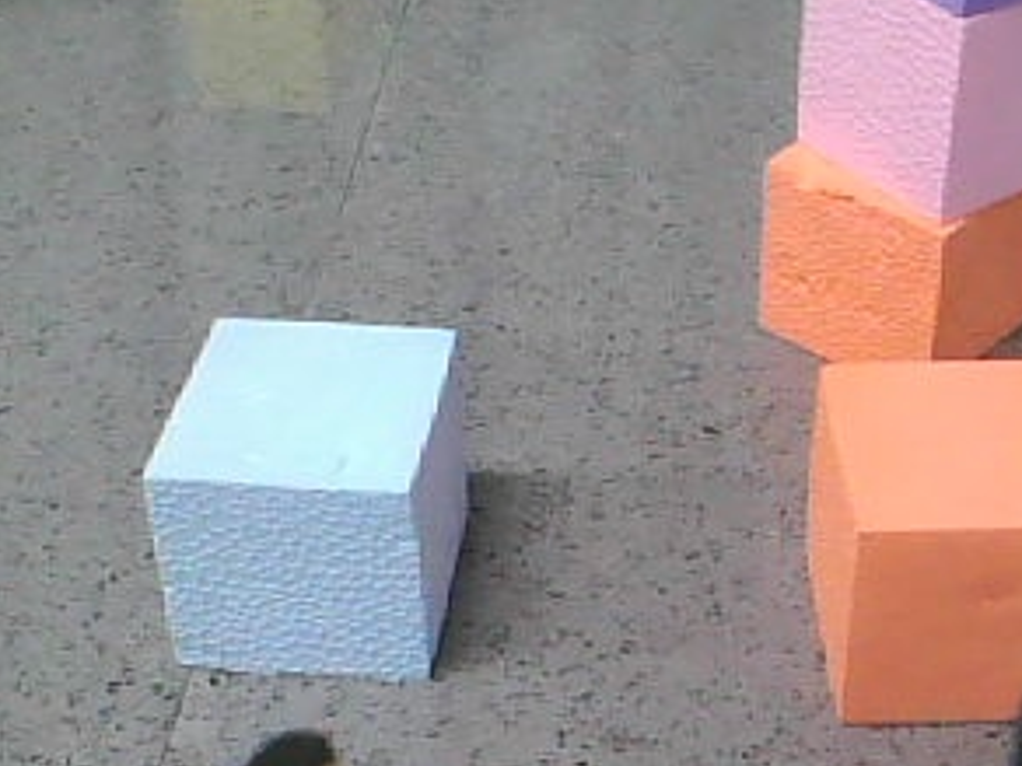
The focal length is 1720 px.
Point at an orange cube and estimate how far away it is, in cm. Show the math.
Location: (974, 508)
Edge pixels: (976, 362), (976, 718)
Apparent span = 718 − 362 = 356 px
Actual span ≈ 8.2 cm
Depth = focal length × actual span / apparent span = 1720 × 8.2 / 356 = 39.6 cm
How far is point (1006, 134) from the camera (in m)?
0.458
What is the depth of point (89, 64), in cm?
65.6
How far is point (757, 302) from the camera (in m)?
0.536
